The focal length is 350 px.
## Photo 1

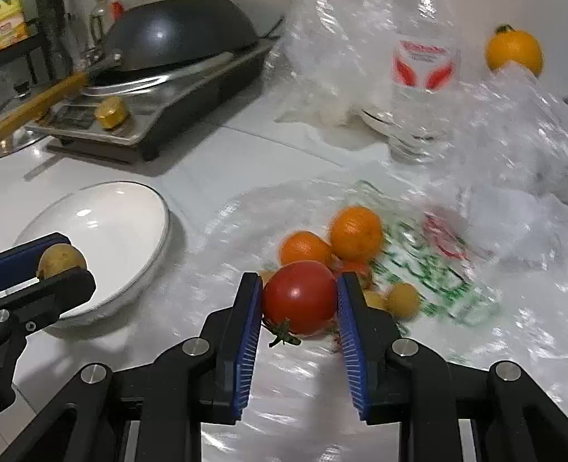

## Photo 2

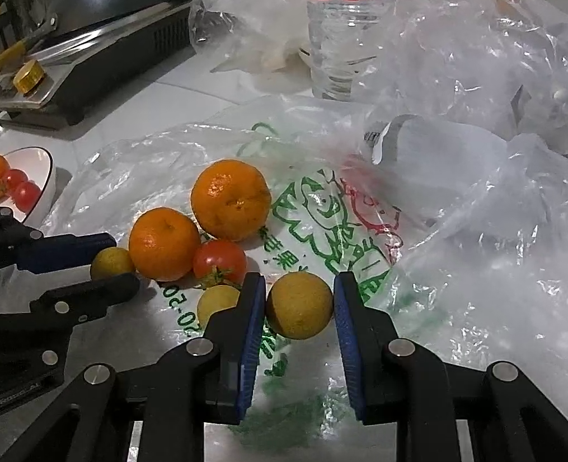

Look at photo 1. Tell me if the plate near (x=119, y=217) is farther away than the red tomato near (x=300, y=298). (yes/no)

Yes.

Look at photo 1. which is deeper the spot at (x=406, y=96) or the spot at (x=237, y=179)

The spot at (x=237, y=179).

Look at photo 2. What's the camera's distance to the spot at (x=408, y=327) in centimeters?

14.0 cm.

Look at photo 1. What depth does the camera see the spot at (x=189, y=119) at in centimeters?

46.4 cm.

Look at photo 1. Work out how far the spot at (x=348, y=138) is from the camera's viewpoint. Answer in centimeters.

42.7 cm.

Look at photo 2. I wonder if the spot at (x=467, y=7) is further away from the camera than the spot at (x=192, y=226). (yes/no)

No.

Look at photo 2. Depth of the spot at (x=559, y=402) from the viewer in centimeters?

8.9 cm.

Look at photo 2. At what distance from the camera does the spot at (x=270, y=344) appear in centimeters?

15.8 cm.

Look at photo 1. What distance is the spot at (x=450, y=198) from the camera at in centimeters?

22.2 cm.

